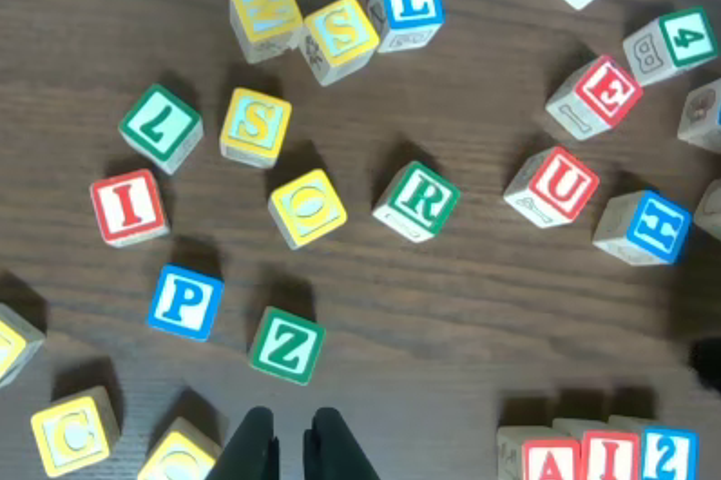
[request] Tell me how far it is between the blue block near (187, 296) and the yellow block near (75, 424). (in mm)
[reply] approx. 77 mm
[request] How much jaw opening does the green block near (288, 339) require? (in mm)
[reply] approx. 31 mm
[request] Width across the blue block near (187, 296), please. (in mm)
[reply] approx. 31 mm
